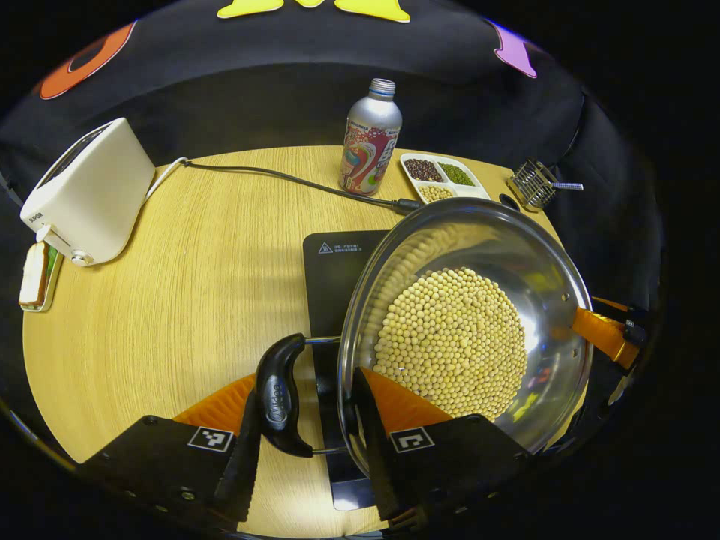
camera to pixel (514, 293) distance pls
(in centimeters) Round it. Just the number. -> 21
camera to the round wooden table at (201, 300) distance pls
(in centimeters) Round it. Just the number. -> 20
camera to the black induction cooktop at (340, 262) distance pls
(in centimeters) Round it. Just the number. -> 20
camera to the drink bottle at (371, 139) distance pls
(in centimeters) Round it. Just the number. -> 21
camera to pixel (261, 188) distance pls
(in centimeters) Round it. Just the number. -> 28
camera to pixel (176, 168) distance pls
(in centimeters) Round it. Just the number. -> 28
